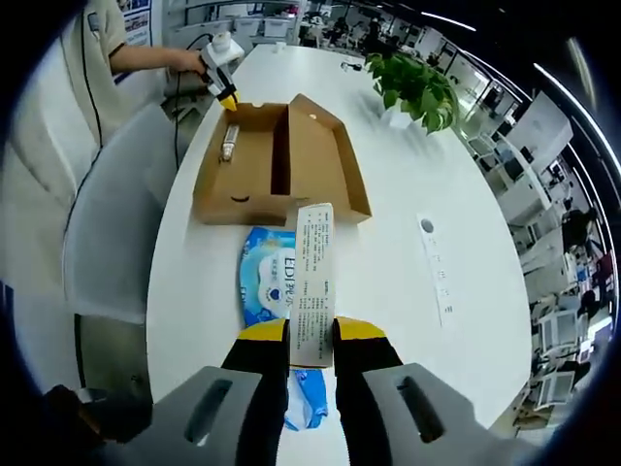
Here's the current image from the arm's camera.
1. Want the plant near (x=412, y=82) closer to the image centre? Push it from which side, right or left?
right
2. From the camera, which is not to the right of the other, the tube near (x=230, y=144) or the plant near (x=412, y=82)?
the tube
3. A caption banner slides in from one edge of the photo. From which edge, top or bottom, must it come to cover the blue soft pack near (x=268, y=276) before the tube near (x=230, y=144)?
bottom
